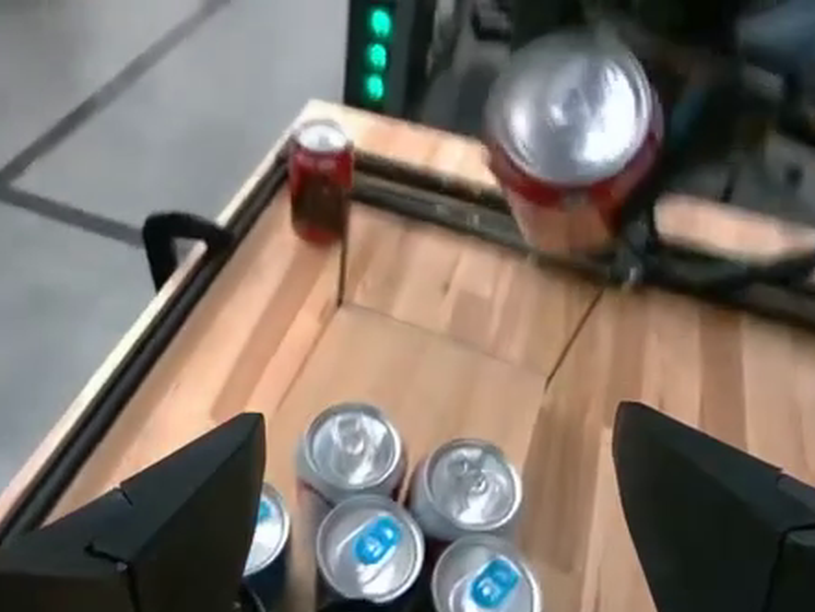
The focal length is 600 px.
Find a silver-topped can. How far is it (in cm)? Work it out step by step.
Pixel: (467, 485)
Endpoints: (451, 440), (475, 533)
Apparent size = √((475 - 451)² + (533 - 440)²) = 96 px
Real size ≈ 5.3 cm
Distance from the camera = focal length × real size / apparent size = 600 × 5.3 / 96 = 33.1 cm
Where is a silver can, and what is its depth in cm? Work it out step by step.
Pixel: (369, 544)
Endpoints: (316, 552), (423, 552)
Apparent size = 423 - 316 = 107 px
Real size ≈ 5.1 cm
Distance from the camera = focal length × real size / apparent size = 600 × 5.1 / 107 = 28.6 cm
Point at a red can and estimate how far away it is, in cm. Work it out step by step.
Pixel: (319, 148)
Endpoints: (320, 120), (320, 244)
Apparent size = 244 - 120 = 124 px
Real size ≈ 13.0 cm
Distance from the camera = focal length × real size / apparent size = 600 × 13.0 / 124 = 62.9 cm
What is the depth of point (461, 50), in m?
2.543
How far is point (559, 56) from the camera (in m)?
0.222
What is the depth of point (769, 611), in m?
0.067
